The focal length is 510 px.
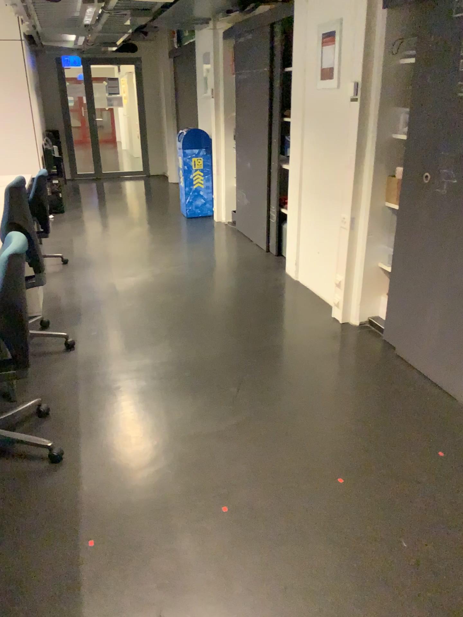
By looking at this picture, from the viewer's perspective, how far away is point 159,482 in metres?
2.10

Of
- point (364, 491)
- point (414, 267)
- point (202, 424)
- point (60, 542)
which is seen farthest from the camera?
point (414, 267)

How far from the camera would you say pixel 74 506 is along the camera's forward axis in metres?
1.98

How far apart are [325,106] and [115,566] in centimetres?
305

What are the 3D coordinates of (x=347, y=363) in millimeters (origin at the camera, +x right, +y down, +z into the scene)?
(684, 365, 3010)

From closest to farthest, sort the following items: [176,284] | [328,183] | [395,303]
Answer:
[395,303]
[328,183]
[176,284]

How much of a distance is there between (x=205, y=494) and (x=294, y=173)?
9.08ft

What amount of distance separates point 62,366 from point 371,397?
175 centimetres

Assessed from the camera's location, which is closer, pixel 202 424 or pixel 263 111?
pixel 202 424

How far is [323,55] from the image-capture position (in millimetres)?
3451

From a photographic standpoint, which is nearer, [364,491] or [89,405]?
[364,491]

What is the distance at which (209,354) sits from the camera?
124 inches

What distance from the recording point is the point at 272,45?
440 centimetres

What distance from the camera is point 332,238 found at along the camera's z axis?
3.69 m

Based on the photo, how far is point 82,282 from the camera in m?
4.32

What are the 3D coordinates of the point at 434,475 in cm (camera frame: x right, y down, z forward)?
(84, 71, 211)

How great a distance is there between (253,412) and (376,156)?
1709mm

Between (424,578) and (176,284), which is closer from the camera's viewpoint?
(424,578)

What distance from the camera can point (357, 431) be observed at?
2404 millimetres

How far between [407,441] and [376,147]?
1.74 metres

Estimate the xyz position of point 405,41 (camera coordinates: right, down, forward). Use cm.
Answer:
(98, -146, 287)

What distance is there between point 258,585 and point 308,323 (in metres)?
2.10

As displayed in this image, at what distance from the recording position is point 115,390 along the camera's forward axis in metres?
2.76
